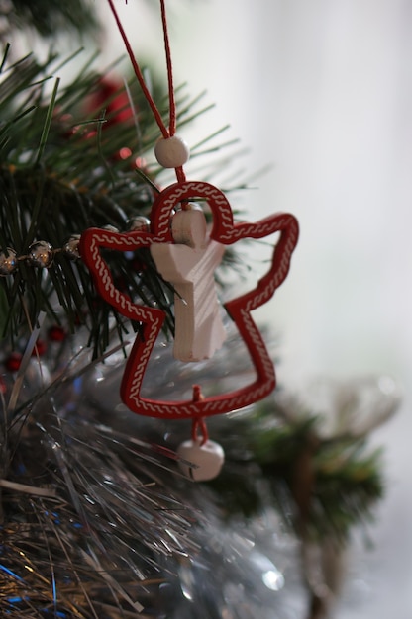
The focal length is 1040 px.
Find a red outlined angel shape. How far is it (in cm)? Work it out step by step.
Position in the image: (157, 315)
Edge pixels: (189, 418), (195, 181)
Span in the image = √((195 − 189)² + (418 − 181)²) = 237 px
Actual span ≈ 6.3 cm
Distance from the camera = focal length × actual span ÷ span in the image = 1040 × 6.3 ÷ 237 = 27.6 cm
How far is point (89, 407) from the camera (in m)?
0.30
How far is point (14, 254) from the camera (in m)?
0.26
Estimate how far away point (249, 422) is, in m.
0.35
